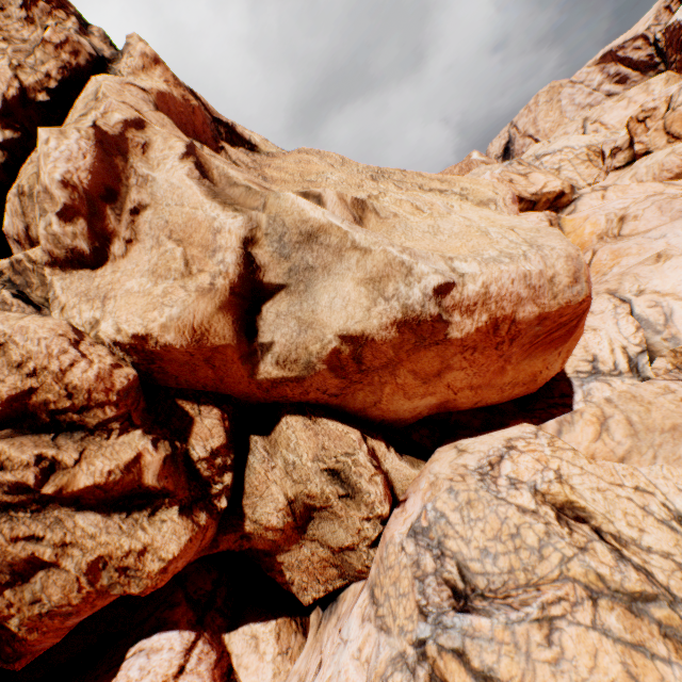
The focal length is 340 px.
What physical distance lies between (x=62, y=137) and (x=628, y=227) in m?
17.2

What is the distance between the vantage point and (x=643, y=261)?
1094cm

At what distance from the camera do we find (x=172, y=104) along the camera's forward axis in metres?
10.9

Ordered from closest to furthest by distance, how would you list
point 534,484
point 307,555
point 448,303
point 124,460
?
point 448,303
point 124,460
point 534,484
point 307,555

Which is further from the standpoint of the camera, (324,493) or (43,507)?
(324,493)

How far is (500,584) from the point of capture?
5.95 m

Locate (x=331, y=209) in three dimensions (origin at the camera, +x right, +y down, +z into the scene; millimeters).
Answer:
(-196, -2843, 7367)

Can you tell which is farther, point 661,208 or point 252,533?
point 661,208

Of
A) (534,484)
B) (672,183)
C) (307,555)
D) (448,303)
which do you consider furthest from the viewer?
(672,183)

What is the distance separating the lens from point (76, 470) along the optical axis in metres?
5.83

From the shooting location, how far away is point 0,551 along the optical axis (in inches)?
230

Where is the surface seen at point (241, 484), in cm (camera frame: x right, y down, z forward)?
(-240, 345, 820)

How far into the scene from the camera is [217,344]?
21.6 ft

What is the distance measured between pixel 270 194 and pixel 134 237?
2802mm

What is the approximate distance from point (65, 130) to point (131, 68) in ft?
22.1

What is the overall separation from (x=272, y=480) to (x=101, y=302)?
522 cm

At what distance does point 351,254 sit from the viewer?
6.00 m

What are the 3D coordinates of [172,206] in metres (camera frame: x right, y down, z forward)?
(-3.44, -2.74, 6.94)

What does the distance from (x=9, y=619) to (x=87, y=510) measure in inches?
118

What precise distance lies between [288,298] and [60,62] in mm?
10544

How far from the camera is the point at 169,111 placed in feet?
35.1

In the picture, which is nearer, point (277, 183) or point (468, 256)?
point (468, 256)

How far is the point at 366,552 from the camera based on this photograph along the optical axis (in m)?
8.14
